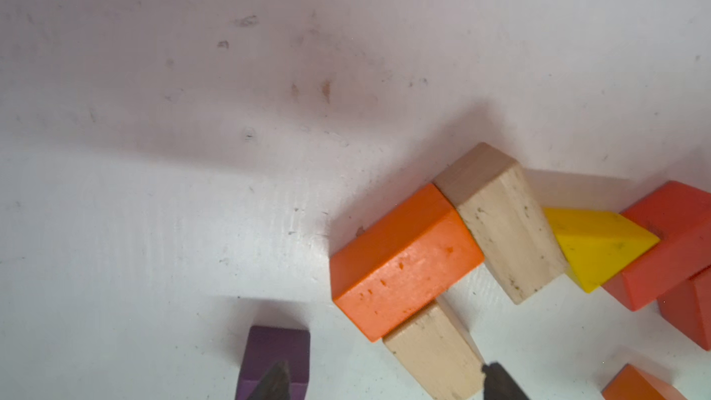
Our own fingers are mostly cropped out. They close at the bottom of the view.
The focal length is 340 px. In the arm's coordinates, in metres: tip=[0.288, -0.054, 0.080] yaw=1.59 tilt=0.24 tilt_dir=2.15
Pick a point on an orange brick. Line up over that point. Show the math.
Orange brick: pixel (392, 270)
Spot straight below the gripper: (361, 290)
Gap right in the image ≈ 0.012 m
Gap up in the image ≈ 0.008 m
Image right, in the arm's axes = (cos(yaw), sin(yaw)) = (cos(1.59), sin(1.59)) = (-0.019, 1.000)
Image up, in the arm's axes = (-sin(yaw), cos(yaw)) = (-1.000, -0.019)
Move = gap right * image right + gap up * image up = 0.012 * (-0.019, 1.000) + 0.008 * (-1.000, -0.019) = (-0.008, 0.012) m
Target = tip + move = (0.288, -0.054) + (-0.008, 0.012) = (0.280, -0.042) m
Distance to move = sqrt((-0.008)^2 + 0.012^2) = 0.014 m
Lined up to begin with (within 0.02 m)? 0.014 < 0.02, so yes
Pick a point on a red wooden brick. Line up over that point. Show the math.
Red wooden brick: pixel (706, 305)
Spot straight below the gripper: (361, 290)
Gap right in the image ≈ 0.182 m
Gap up in the image ≈ -0.033 m
Image right, in the arm's axes = (cos(yaw), sin(yaw)) = (cos(1.59), sin(1.59)) = (-0.019, 1.000)
Image up, in the arm's axes = (-sin(yaw), cos(yaw)) = (-1.000, -0.019)
Move = gap right * image right + gap up * image up = 0.182 * (-0.019, 1.000) + (-0.033) * (-1.000, -0.019) = (0.030, 0.183) m
Target = tip + move = (0.288, -0.054) + (0.030, 0.183) = (0.318, 0.129) m
Distance to move = sqrt(0.030^2 + 0.183^2) = 0.185 m
Lined up to begin with (within 0.02 m)? 0.185 >= 0.02, so no
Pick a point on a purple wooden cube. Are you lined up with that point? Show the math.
Purple wooden cube: pixel (276, 345)
Spot straight below the gripper: (361, 290)
Gap right in the image ≈ -0.038 m
Gap up in the image ≈ -0.036 m
Image right, in the arm's axes = (cos(yaw), sin(yaw)) = (cos(1.59), sin(1.59)) = (-0.019, 1.000)
Image up, in the arm's axes = (-sin(yaw), cos(yaw)) = (-1.000, -0.019)
Move = gap right * image right + gap up * image up = -0.038 * (-0.019, 1.000) + (-0.036) * (-1.000, -0.019) = (0.037, -0.037) m
Target = tip + move = (0.288, -0.054) + (0.037, -0.037) = (0.325, -0.091) m
Distance to move = sqrt(0.037^2 + (-0.037)^2) = 0.052 m
Lined up (within 0.02 m)? 0.052 >= 0.02, so no
